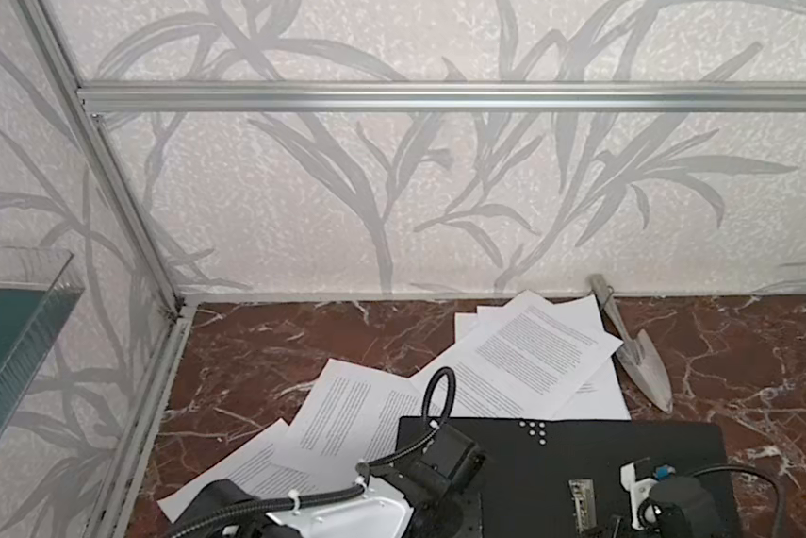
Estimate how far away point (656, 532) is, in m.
0.825
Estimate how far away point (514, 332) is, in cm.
118.8
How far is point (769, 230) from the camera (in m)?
1.187
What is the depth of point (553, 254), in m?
1.216
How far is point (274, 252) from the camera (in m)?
1.201
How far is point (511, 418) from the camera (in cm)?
107.6
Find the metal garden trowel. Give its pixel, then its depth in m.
(636, 349), 1.161 m
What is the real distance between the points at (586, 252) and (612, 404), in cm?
28.5
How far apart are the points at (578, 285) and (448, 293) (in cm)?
23.8
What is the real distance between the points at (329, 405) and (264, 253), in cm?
31.0
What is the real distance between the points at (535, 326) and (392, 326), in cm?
24.9
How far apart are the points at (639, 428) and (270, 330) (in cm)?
64.1
